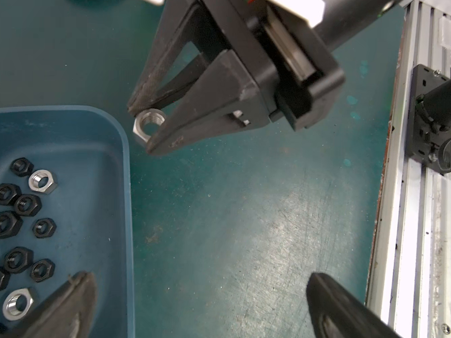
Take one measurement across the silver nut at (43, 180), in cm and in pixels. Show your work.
Physical size ≈ 2.9 cm
Edges: (28, 178), (56, 183)
Size in the image = sqrt((56 - 28)^2 + (183 - 178)^2) = 28 px
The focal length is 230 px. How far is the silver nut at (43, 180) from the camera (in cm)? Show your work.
Depth = focal length * physical size / size in the image = 230 * 2.9 / 28 = 23.8 cm
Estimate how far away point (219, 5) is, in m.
0.10
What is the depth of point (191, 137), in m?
0.14
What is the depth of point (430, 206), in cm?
32.5
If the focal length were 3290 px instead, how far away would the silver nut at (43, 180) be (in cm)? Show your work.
Depth = focal length * physical size / size in the image = 3290 * 2.9 / 28 = 340.8 cm
